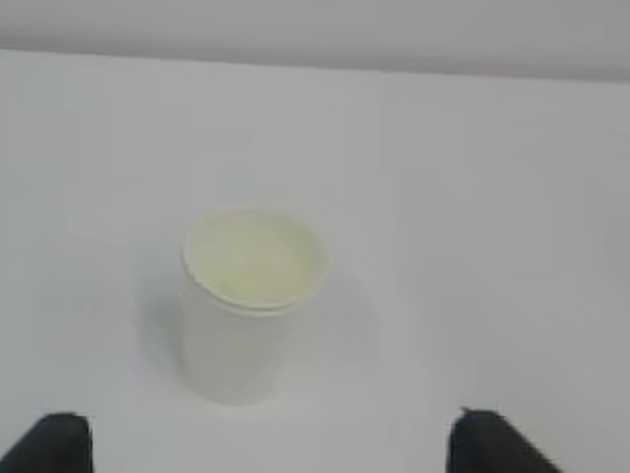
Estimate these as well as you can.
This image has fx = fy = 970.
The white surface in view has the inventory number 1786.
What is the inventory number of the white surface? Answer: It is 1786.
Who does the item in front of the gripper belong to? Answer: The photo doesn't show who owns it, so I can't tell.
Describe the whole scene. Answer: A pale, plain cup stands upright on a white surface, and its inside looks slightly yellowish. Two dark gripper tips show at the bottom edge of the photo, and a grey strip runs across the top. The picture is somewhat blurry and nothing else is on the surface.
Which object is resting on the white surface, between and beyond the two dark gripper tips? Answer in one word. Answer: Cup
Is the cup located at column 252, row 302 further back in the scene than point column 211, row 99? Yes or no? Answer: no
